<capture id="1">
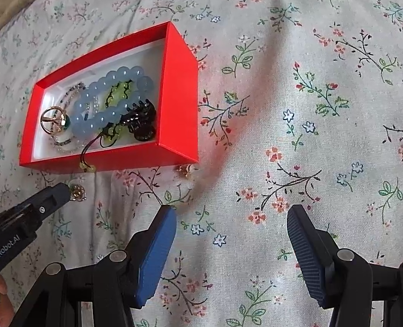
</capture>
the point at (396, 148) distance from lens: 130 mm.
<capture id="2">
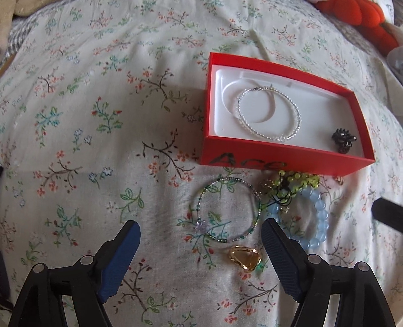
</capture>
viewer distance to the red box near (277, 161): 150 mm.
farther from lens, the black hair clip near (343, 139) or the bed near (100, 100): The bed.
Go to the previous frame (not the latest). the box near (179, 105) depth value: 154 mm.
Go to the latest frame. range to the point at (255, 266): 135 mm.
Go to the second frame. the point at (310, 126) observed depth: 155 mm.
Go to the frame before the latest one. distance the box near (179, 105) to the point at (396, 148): 163 mm.
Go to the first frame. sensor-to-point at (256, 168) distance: 159 mm.
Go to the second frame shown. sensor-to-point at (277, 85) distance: 165 mm.
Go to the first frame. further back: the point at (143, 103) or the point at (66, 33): The point at (66, 33).
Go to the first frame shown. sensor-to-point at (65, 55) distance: 291 mm.
